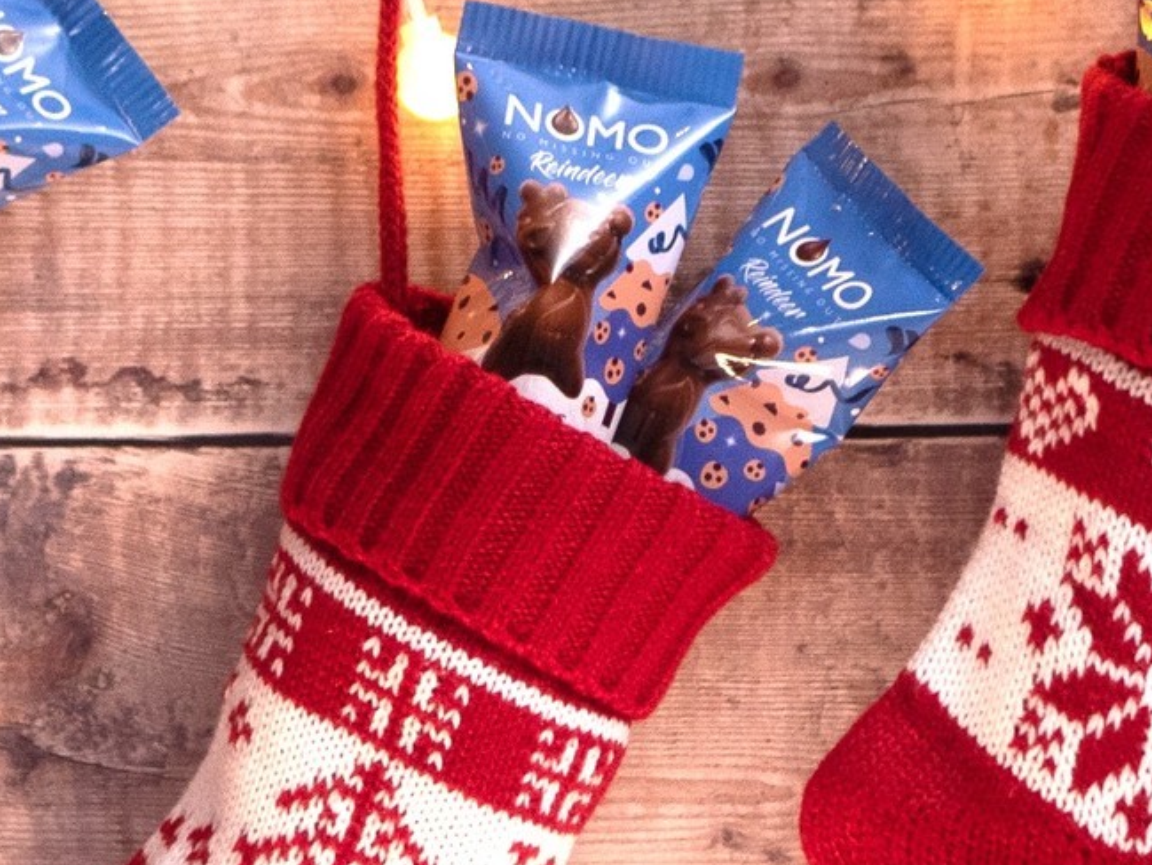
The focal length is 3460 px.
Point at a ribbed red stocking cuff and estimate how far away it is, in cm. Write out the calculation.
Position in the image: (506, 514)
Opposite edges: (316, 396), (694, 633)
Size in pixels = sqrt((694 - 316)^2 + (633 - 396)^2) = 446 px
True size: about 8.9 cm
Depth = focal length * true size / size in pixels = 3460 * 8.9 / 446 = 69.0 cm
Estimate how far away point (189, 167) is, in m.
0.754
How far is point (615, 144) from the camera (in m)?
0.698
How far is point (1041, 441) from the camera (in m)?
0.718
